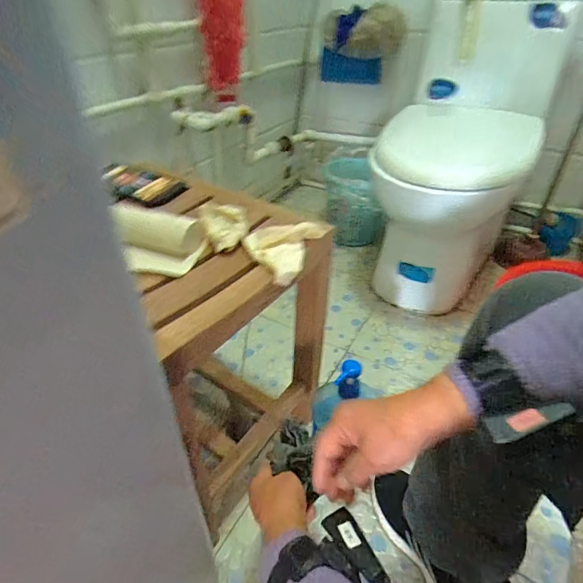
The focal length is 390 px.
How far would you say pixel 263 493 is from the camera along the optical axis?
0.418 m

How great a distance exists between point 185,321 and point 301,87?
1082mm

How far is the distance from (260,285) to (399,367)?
579mm

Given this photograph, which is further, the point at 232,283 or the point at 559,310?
the point at 232,283

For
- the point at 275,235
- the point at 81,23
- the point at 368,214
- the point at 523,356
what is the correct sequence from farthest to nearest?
the point at 368,214 > the point at 81,23 > the point at 275,235 > the point at 523,356

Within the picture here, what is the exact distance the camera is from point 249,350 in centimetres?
94.8

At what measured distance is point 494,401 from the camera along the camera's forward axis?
0.322 m

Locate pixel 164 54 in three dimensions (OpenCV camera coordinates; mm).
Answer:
(-285, -534, 868)

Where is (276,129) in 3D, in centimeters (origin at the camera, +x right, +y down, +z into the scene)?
(-5.8, -61.6, 146.7)

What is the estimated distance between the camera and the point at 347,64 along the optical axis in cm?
125.2

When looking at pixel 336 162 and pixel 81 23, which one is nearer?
pixel 81 23

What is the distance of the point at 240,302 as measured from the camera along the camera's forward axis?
417 millimetres

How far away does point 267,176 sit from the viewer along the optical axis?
4.861ft

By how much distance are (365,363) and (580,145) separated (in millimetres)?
870

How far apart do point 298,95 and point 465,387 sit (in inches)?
46.30

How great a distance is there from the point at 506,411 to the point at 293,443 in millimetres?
286

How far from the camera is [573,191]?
1232 millimetres

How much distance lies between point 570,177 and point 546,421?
118.5cm

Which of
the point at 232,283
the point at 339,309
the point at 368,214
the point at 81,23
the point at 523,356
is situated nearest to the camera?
the point at 523,356

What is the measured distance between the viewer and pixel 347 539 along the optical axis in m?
0.353

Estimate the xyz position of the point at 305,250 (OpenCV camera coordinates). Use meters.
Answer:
(0.017, -0.053, 0.498)

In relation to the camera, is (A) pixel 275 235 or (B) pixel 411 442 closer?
(B) pixel 411 442

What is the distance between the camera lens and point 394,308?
1.063 meters
